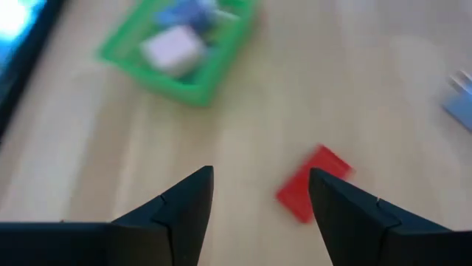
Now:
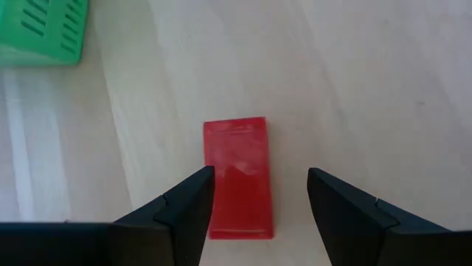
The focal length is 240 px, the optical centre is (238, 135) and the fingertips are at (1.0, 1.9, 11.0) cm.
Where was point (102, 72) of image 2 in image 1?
[221, 115]
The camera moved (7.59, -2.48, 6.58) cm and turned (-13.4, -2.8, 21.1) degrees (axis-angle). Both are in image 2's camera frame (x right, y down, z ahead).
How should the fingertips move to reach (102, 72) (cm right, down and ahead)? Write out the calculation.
Same point in image 1: (221, 115)
Lens distortion: small
Corrected for the turn = (221, 115) rotated by (13.4, 2.8, -21.1) degrees = (215, 64)
Disparity in x = 215 - 102 = 113 px
Pixels from centre = 215 - 238 = -23 px
Depth = (focal length * move right - pixels from centre * move ahead) / disparity = (240 * 7.59 - (-23) * 6.58) / 113 = (1821.6 - (-151.34)) / 113 = 1972.94 / 113 = 17.5 cm
Right of the camera = (x - centre x) * depth / focal length = (102 - 238) * 17.5 / 240 = -9.9 cm
Down from the camera = (y - centre y) * depth / focal length = (72 - 135) * 17.5 / 240 = -4.6 cm
Offset = (right, down, depth) - fingertips = (-9.9, -4.6, 17.5) - (1.0, 1.9, 11.0) = (-10.9, -6.5, 6.5) cm
Would the fingertips close on that exact spot? no
